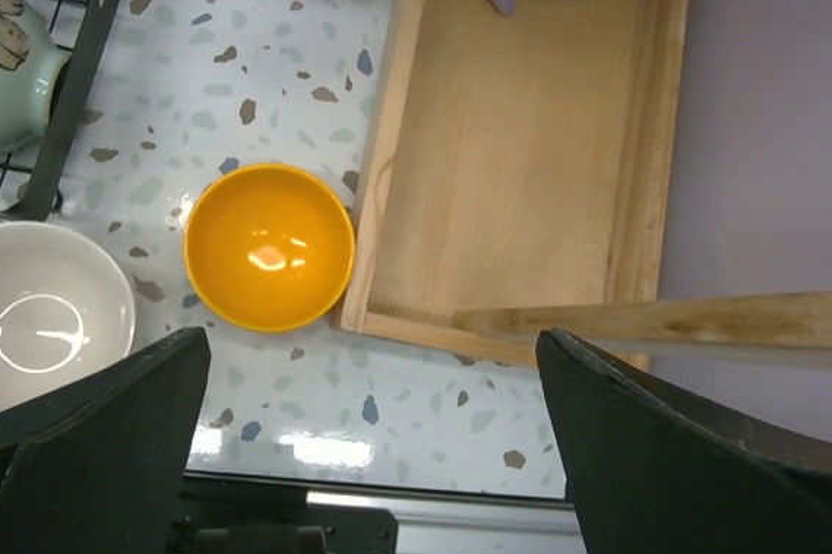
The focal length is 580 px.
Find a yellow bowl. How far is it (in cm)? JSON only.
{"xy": [268, 230], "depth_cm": 40.9}
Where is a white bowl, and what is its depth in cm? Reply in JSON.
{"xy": [18, 310], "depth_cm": 39.1}
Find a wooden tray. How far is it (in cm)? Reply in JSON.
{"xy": [515, 176], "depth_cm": 47.6}
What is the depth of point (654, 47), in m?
0.483
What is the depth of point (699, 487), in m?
0.073
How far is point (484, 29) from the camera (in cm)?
48.3
